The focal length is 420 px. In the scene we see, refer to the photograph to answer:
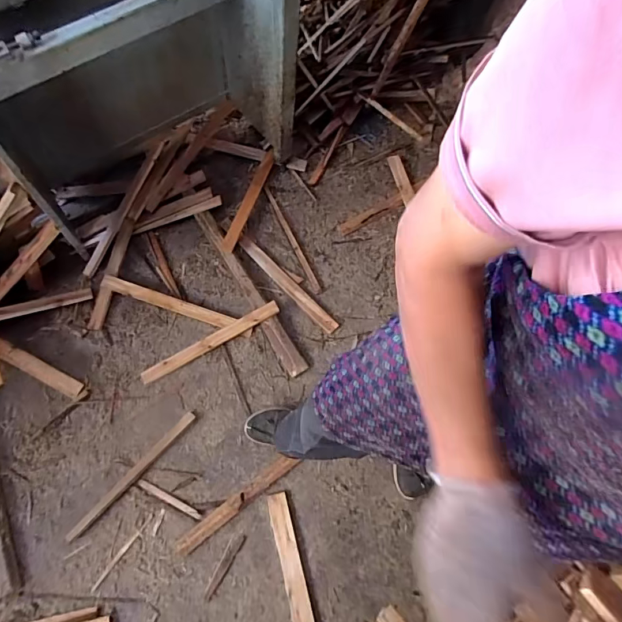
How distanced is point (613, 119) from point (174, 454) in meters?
1.26

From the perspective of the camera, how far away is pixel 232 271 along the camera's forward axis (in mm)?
1437

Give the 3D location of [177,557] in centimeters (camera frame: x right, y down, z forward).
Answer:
(-36.5, 66.6, 109.4)

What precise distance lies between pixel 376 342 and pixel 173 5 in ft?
2.71

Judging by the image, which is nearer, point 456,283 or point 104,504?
point 456,283

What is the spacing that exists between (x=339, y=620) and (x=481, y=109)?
122.4 centimetres

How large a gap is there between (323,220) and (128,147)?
782 mm

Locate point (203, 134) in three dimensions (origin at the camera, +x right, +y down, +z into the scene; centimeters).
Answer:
(-42.6, -69.0, 157.5)

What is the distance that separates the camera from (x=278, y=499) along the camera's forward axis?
1.17 metres

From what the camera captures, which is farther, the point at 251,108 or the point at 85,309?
the point at 251,108

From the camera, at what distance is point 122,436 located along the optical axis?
3.933ft

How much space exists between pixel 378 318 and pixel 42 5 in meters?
1.22

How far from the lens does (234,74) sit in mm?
1455

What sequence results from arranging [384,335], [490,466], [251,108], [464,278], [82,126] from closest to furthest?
[464,278] < [490,466] < [384,335] < [82,126] < [251,108]

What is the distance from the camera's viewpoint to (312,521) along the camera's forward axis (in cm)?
117.3

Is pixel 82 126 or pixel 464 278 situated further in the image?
pixel 82 126

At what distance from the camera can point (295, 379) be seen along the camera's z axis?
1.32 meters

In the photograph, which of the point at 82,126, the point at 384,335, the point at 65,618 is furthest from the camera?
the point at 82,126

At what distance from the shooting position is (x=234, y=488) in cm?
117.4

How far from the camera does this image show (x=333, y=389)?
2.279 ft

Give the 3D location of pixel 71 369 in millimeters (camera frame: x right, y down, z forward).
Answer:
(-771, 187, 1250)

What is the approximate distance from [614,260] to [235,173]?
154.4 centimetres

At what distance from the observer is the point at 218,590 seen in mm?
1085
